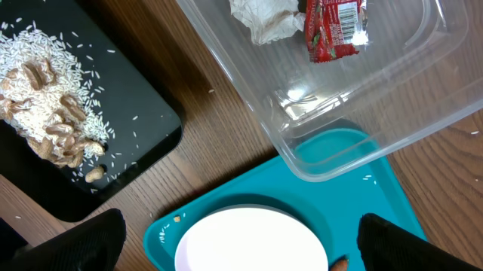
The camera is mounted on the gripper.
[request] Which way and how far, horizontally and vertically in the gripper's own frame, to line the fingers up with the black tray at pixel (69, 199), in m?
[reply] 0.199 m left, 0.117 m down
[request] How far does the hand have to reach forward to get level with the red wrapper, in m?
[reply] about 0.148 m
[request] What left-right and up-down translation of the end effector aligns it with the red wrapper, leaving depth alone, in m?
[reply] 0.076 m right, 0.067 m up
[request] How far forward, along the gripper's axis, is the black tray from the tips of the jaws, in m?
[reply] about 0.148 m
